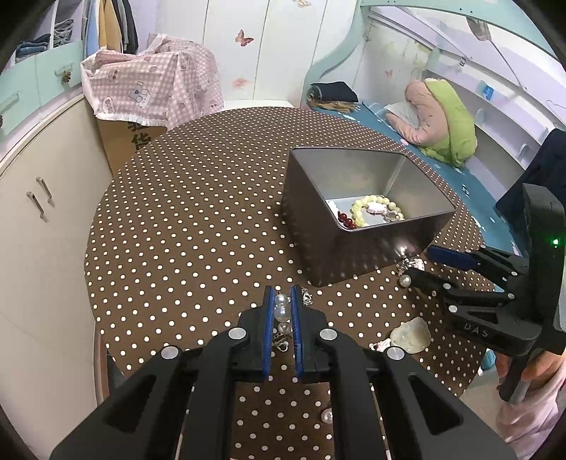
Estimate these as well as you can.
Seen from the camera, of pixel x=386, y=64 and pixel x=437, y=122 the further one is pixel x=386, y=64.
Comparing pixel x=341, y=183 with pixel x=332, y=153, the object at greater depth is pixel x=341, y=183.
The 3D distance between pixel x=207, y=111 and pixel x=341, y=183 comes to 1.213 meters.
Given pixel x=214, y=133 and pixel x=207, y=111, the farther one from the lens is pixel x=207, y=111.
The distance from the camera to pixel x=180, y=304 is 0.147 meters.
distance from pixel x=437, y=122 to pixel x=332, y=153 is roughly 1.449 meters
